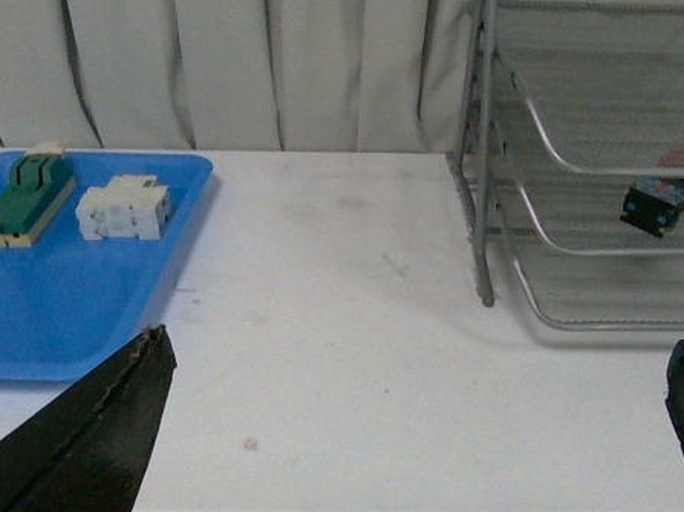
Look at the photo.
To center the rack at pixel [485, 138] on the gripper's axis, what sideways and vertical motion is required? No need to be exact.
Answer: 102 millimetres to the right / 138 millimetres down.
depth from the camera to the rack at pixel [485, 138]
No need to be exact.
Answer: Roughly 513 millimetres.
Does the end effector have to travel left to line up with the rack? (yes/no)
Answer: No.
